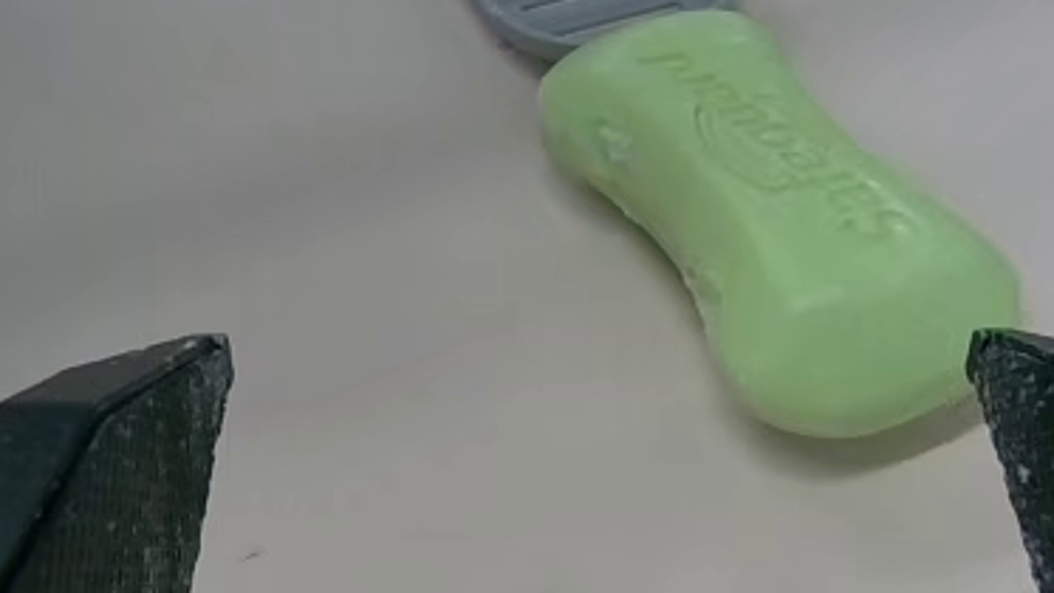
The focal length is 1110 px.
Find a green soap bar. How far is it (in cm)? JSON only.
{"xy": [843, 289], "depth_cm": 15.9}
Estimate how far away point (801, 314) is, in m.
0.159
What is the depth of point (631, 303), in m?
0.188
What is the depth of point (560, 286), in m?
0.190
